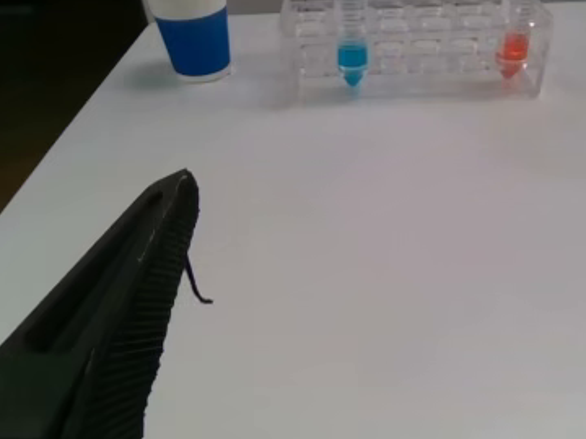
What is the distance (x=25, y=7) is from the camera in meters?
2.997

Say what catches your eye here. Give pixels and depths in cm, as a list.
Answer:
- blue tube (350, 47): 46.2 cm

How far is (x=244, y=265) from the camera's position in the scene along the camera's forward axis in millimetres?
345

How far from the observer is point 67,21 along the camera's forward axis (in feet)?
9.130

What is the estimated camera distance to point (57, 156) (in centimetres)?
46.4

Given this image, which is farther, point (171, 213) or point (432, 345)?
point (432, 345)

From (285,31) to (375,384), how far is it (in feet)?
1.073

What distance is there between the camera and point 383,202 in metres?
0.376

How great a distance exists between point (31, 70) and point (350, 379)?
254.1 centimetres

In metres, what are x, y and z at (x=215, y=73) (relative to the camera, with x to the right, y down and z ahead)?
(-0.077, -0.148, 0.542)

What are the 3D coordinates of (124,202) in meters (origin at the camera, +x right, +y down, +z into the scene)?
(-0.125, -0.013, 0.409)

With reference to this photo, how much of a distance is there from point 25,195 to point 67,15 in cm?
282.2

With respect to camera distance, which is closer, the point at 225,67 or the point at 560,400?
the point at 560,400

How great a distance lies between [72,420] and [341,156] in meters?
0.367

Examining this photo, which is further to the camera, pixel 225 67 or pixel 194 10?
pixel 225 67

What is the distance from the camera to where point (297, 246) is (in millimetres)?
352

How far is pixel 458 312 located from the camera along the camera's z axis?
29.7cm

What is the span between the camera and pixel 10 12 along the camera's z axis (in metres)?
2.971
